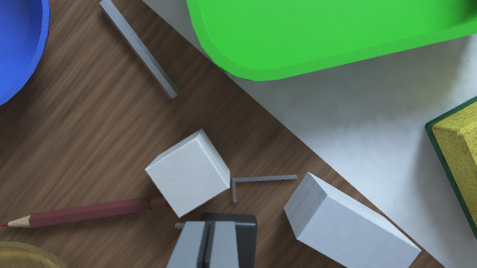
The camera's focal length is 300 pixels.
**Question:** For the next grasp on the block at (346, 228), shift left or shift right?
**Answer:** right

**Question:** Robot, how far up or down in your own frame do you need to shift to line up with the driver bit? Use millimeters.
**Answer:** 69 up

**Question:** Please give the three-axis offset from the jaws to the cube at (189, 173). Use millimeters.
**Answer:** 15 to the left, 5 up and 54 forward

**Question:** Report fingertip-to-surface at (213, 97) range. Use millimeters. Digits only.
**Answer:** 97

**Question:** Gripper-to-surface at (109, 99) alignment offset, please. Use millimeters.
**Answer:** 67 to the left and 40 up

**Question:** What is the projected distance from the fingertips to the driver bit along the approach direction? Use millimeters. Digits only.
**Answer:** 81

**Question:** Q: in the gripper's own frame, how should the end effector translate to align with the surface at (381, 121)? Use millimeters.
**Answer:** 99 to the right and 26 up

